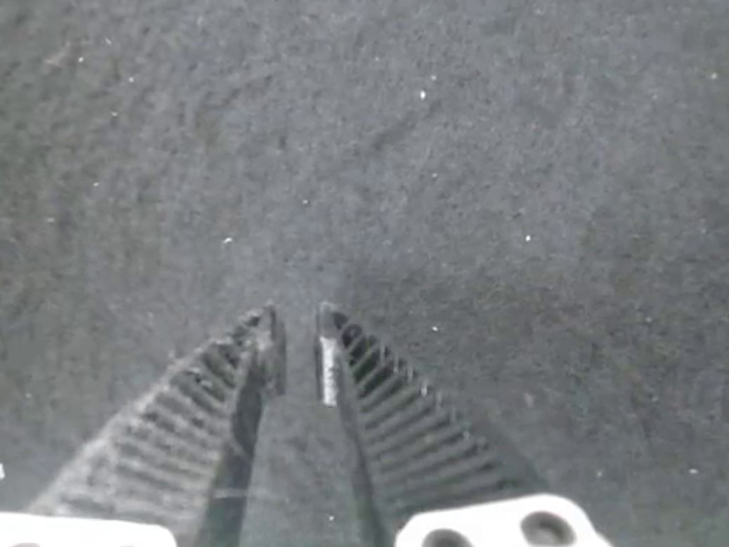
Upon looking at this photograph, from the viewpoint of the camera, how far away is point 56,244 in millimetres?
139

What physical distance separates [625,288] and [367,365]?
0.199 ft

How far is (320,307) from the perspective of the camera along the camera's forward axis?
0.14 metres

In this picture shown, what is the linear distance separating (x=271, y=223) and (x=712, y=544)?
0.12 m

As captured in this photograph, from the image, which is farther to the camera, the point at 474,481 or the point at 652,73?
the point at 652,73

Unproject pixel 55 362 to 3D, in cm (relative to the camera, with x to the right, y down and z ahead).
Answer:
(-7.0, 2.0, 14.4)

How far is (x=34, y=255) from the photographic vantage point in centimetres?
14.0

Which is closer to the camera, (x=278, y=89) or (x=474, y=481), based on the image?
(x=474, y=481)

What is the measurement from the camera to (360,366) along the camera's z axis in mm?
110

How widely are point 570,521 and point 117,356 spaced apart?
10.4 centimetres

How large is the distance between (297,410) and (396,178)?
0.184 feet

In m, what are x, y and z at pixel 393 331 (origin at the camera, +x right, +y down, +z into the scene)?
(0.006, 0.013, 0.140)

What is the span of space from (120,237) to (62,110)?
0.098 feet

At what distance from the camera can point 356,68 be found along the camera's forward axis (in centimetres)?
12.9

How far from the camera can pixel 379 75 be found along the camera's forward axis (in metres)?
0.13

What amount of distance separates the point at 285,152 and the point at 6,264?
0.07 m

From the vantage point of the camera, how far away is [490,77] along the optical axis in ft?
0.42

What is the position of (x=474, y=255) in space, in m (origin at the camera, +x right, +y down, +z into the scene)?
(0.023, -0.004, 0.136)

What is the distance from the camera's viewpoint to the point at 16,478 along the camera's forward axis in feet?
0.49

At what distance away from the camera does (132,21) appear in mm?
129
